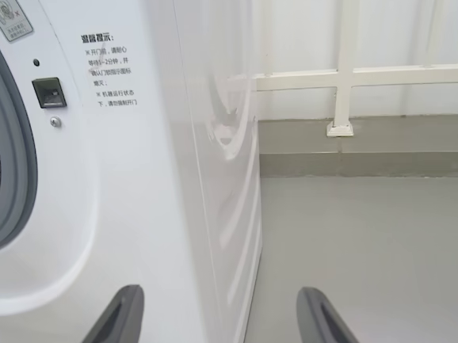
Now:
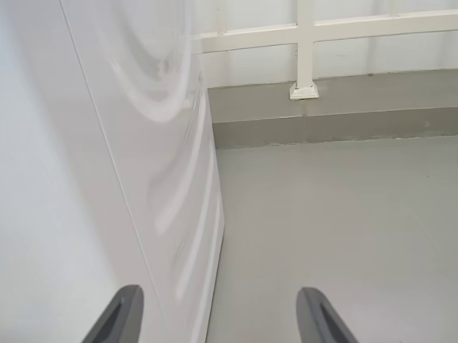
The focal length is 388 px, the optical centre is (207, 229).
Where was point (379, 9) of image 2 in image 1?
[414, 59]
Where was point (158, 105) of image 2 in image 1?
[227, 147]
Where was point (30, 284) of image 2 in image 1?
[129, 279]
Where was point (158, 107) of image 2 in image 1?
[228, 148]
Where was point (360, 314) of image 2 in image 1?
[382, 333]
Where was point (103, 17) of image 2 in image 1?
[203, 87]
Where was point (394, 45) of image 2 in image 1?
[427, 90]
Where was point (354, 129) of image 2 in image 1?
[385, 166]
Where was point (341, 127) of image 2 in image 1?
[374, 163]
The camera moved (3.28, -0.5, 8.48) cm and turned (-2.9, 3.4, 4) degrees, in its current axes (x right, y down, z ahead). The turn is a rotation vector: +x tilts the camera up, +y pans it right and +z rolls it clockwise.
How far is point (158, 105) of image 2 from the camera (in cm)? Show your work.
Same point in image 1: (227, 147)
Lens distortion: small
Corrected for the turn = (227, 147) rotated by (2.9, -3.4, -4) degrees = (198, 126)
Parallax in x = 198 − 158 = 40 px
Pixels from centre = 198 − 207 = -9 px
Depth = (focal length × move right − pixels from centre × move ahead) ÷ parallax = (388 × 3.28 − (-9) × 8.48) ÷ 40 = (1272.64 − (-76.32)) ÷ 40 = 1348.96 ÷ 40 = 33.7 cm
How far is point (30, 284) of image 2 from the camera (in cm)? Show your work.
Same point in image 1: (129, 279)
Lens distortion: small
Corrected for the turn = (129, 279) rotated by (2.9, -3.4, -4) degrees = (108, 266)
Parallax in x = 108 − 30 = 78 px
Pixels from centre = 108 − 207 = -99 px
Depth = (focal length × move right − pixels from centre × move ahead) ÷ parallax = (388 × 3.28 − (-99) × 8.48) ÷ 78 = (1272.64 − (-839.52)) ÷ 78 = 2112.16 ÷ 78 = 27.1 cm
